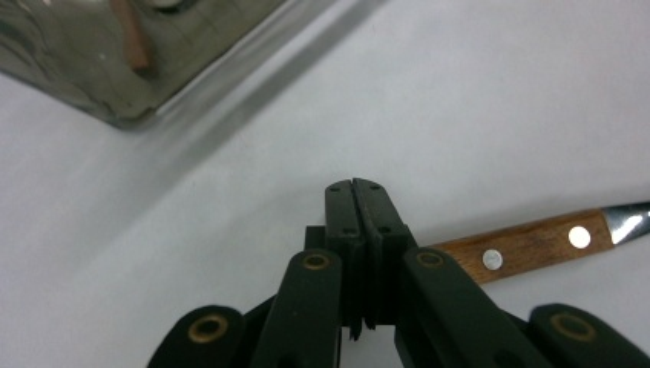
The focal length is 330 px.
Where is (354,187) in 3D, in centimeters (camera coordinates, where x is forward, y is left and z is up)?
(9.5, -0.9, -0.1)

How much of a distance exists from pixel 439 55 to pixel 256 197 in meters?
0.082

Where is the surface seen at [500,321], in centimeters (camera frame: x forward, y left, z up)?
(5.0, -2.7, -2.1)

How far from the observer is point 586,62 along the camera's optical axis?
4.70 inches

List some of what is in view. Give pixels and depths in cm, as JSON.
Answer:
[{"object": "handle", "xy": [528, 247], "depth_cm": 10.0}]

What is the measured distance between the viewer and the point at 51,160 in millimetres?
113

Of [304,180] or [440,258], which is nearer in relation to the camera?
[440,258]

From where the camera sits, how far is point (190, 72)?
11.1cm

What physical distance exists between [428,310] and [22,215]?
0.428 ft

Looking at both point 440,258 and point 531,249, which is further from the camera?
point 531,249

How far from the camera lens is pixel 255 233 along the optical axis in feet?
0.360

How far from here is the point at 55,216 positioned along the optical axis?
110 millimetres

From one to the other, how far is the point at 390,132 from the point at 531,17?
7.0 cm

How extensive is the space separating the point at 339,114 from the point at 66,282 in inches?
4.14

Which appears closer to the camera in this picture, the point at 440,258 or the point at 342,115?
the point at 440,258

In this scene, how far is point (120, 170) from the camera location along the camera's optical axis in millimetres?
112

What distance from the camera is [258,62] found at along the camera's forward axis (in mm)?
119

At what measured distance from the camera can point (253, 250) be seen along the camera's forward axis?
0.357ft
